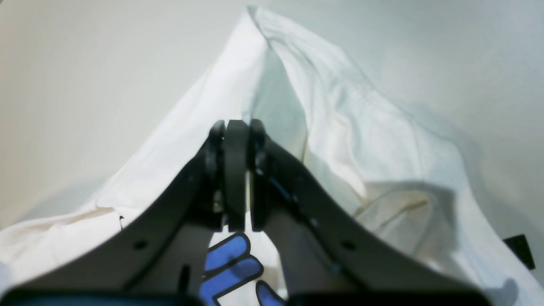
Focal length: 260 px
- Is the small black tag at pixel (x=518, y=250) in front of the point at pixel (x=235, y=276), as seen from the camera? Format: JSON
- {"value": true}
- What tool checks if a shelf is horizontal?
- A spirit level
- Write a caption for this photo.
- A black gripper at work on a crumpled white cloth with a blue print.
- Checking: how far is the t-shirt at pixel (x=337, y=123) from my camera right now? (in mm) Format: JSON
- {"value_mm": 182}
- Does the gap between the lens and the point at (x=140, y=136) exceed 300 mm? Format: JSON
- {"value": false}
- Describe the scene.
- A dark gripper reaches in from the bottom of the view and meets a white piece of fabric, which looks like a garment. The fabric is rumpled and folded, with a blue print outlined in black near the gripper. It lies on a plain, pale grey surface.
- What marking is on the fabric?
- Blue shapes with black outlines
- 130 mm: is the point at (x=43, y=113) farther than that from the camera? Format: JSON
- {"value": true}
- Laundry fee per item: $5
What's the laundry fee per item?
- The laundry fee is $5 per item.
